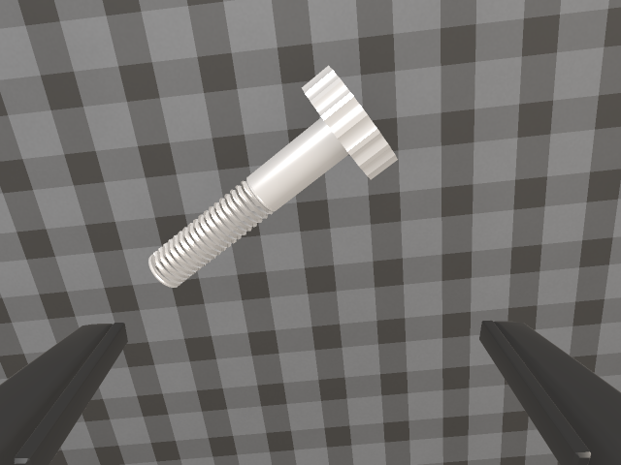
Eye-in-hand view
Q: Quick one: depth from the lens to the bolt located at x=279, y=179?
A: About 92 mm from the camera.
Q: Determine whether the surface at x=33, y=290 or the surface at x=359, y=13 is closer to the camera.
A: the surface at x=359, y=13
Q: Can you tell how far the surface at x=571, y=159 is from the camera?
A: That's 107 mm.
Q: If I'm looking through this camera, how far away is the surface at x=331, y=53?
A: 99 mm or so.
